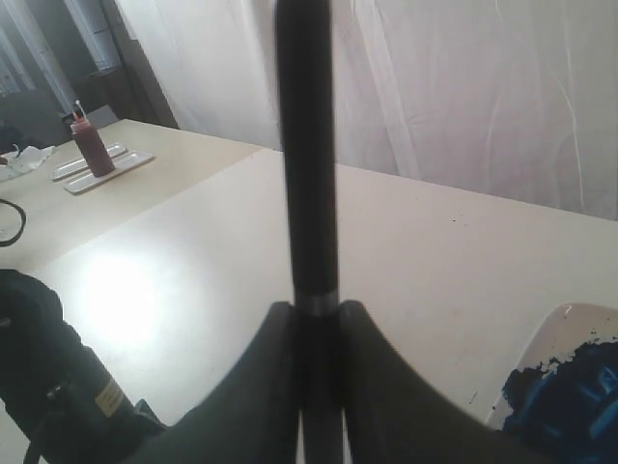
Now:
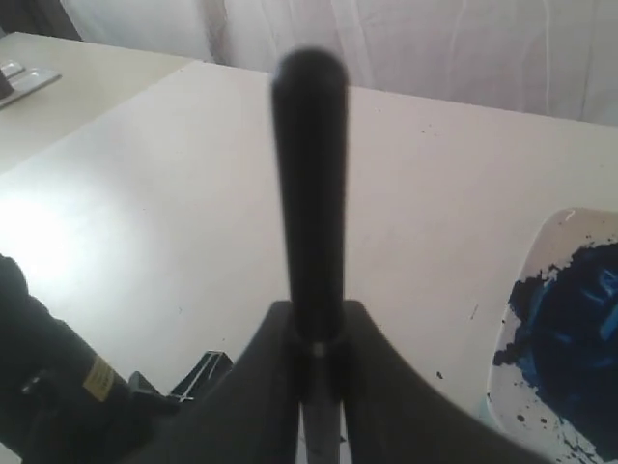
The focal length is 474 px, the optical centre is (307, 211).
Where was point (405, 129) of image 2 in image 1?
[438, 218]
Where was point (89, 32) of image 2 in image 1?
[185, 122]
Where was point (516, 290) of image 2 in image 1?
[511, 378]
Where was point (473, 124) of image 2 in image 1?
[503, 218]
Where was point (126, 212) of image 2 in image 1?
[184, 279]
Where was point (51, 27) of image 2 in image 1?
[156, 116]
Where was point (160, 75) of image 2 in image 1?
[234, 161]
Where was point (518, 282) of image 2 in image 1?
[515, 371]
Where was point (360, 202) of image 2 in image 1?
[385, 284]
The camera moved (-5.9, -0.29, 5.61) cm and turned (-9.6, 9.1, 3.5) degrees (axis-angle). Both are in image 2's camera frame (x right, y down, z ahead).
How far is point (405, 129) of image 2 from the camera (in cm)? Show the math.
Same point in image 1: (438, 218)
Lens distortion: small
With the camera's turn undone = (438, 218) rotated by (9.6, -9.1, -3.5) degrees = (359, 133)
Disparity in x = 359 - 405 = -46 px
Pixels from centre = 359 - 307 = 52 px
Depth = (focal length * move right - pixels from centre * move ahead) / disparity = (474 * (-5.9) - 52 * 5.61) / (-46) = (-2796.6 - 291.72) / (-46) = -3088.32 / (-46) = 67.1 cm
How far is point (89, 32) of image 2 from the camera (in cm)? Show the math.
Same point in image 1: (185, 122)
Lens distortion: small
With the camera's turn undone = (185, 122) rotated by (9.6, -9.1, -3.5) degrees = (84, 39)
Disparity in y = 39 - 32 = 7 px, too small to triangulate
Estimated depth ≈ 183.7 cm
